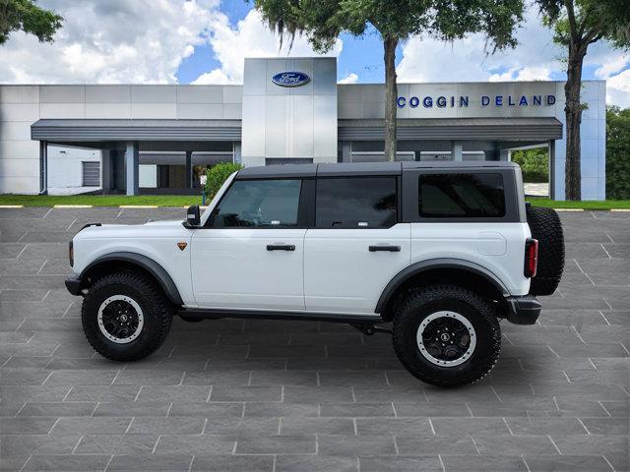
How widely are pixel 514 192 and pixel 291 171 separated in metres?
2.12

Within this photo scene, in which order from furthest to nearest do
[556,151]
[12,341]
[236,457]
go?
[556,151] > [12,341] > [236,457]

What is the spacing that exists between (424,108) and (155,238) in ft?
89.1

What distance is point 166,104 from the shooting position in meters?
33.2

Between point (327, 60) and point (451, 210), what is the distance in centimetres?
2634

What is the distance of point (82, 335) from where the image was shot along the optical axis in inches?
312

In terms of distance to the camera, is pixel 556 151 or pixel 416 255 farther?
pixel 556 151

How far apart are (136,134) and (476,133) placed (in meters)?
16.5

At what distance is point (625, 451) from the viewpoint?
15.1 feet

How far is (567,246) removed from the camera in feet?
38.2

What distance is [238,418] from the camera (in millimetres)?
5270

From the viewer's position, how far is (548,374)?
21.2ft

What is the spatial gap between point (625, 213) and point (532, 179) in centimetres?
5324

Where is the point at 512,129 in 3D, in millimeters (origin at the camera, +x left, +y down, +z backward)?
(-9319, -5043, -31594)

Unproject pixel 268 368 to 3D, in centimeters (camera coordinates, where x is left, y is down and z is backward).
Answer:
(46, 131, -664)

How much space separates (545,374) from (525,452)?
2056 mm

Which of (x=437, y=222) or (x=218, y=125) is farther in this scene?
(x=218, y=125)

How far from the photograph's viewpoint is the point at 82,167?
5281 cm

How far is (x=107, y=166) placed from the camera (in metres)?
45.6

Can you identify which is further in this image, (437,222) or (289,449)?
(437,222)

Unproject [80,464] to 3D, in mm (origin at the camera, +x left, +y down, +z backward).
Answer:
(1539, 1500, -4387)

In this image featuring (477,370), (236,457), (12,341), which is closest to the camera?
(236,457)

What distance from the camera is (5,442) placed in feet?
15.7
